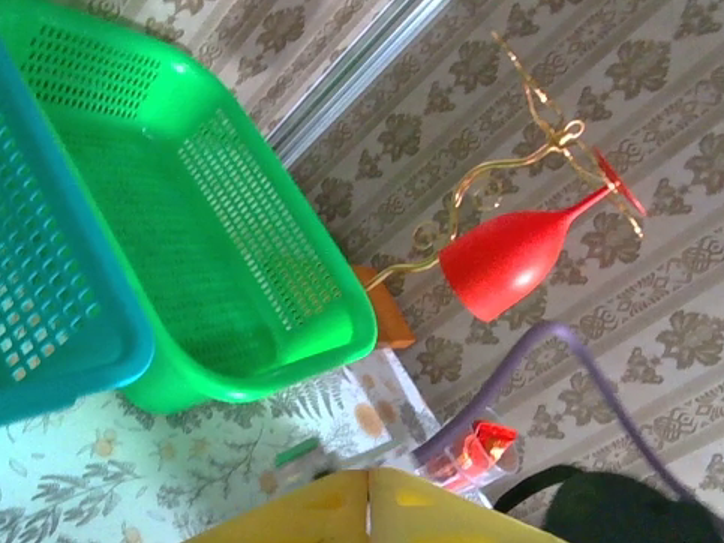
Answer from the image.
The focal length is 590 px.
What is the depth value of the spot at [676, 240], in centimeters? It's 65 cm away.
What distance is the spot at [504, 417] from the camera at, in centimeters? That's 75 cm.
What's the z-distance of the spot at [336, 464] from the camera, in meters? Estimated at 0.23 m.
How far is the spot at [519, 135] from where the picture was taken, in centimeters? Looks like 74 cm.
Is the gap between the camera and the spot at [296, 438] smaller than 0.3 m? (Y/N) N
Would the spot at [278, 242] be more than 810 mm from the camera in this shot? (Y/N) N
